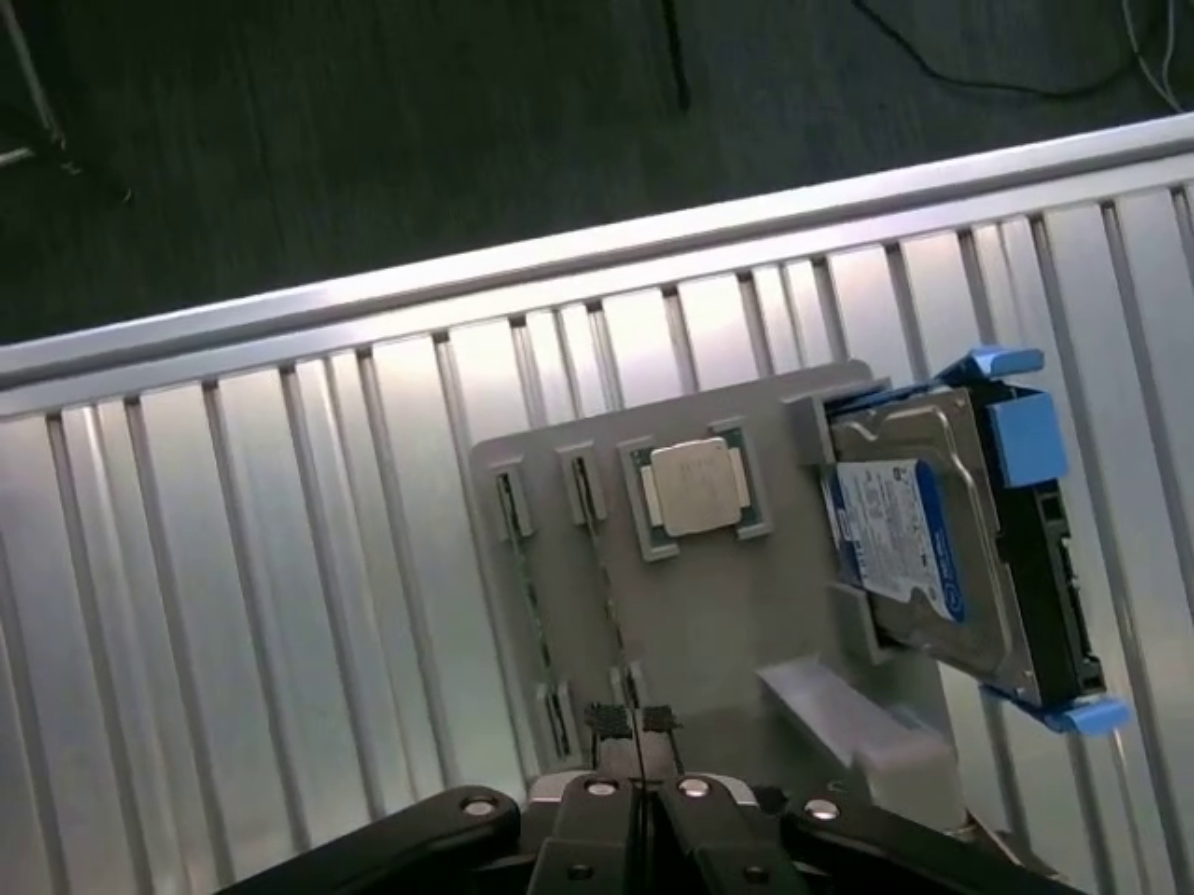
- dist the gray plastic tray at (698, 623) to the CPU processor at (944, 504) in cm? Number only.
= 15.0
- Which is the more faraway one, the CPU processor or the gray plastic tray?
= gray plastic tray
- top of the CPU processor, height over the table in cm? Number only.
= 16.2
